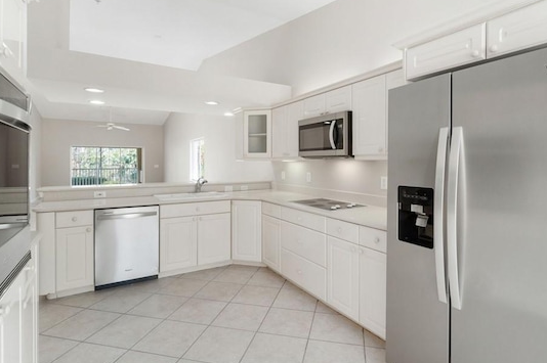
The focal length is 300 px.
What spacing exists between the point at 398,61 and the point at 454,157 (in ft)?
3.95

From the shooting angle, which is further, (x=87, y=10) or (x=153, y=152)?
(x=153, y=152)

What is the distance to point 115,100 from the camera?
12.6 ft

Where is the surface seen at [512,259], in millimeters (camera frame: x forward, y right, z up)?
(1223, 1010, -327)

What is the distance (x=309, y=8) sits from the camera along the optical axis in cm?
371

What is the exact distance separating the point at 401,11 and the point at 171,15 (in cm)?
297

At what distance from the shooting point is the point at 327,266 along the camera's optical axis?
2.69m

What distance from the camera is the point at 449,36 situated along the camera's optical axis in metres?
1.54

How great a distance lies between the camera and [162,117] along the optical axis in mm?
10066

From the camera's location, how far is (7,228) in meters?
1.24

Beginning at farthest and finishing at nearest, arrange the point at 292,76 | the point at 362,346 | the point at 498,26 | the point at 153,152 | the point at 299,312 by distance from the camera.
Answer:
the point at 153,152 → the point at 292,76 → the point at 299,312 → the point at 362,346 → the point at 498,26

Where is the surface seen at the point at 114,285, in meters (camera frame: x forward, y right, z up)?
(3.31, -1.67, -1.09)

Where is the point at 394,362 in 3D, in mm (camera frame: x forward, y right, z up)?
(1811, 734, -1088)

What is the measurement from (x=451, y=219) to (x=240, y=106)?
3.44m

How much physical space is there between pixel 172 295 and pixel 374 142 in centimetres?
246

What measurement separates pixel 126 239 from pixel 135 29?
3231mm

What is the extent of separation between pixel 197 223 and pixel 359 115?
7.44 ft

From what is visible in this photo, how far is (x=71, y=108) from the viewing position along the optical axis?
8391mm

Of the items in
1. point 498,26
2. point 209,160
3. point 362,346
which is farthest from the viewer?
point 209,160

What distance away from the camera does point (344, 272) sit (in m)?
2.47

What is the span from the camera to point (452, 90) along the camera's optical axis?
4.67 ft

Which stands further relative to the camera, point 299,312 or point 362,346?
point 299,312

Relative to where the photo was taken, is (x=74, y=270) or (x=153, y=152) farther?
(x=153, y=152)
